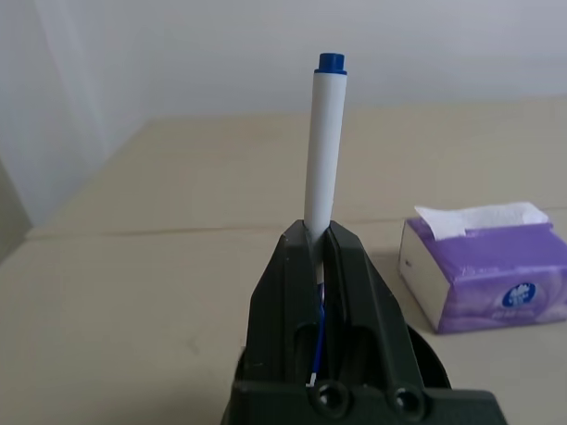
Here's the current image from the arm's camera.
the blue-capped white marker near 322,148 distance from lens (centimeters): 11
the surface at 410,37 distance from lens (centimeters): 95
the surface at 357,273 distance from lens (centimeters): 10
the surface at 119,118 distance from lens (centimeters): 104
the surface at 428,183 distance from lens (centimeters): 54
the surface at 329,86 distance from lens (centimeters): 10
